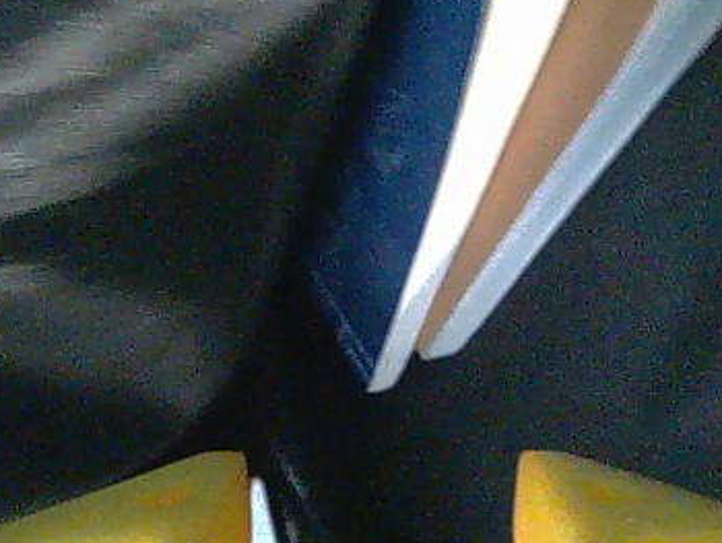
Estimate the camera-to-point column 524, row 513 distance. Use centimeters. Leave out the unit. 9.5
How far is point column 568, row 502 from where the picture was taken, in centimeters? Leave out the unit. 7.8
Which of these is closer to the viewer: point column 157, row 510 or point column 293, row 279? point column 157, row 510
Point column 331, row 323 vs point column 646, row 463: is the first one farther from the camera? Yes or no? Yes.
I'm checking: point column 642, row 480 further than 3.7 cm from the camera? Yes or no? Yes.
